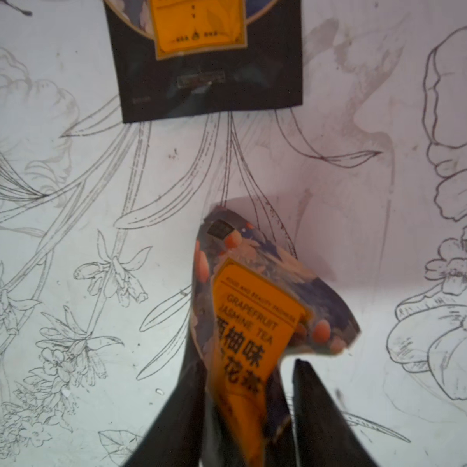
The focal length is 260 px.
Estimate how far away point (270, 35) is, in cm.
9.9
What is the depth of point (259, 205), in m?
0.117
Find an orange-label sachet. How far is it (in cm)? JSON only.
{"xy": [193, 25], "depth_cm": 9.9}
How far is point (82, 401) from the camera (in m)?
0.157
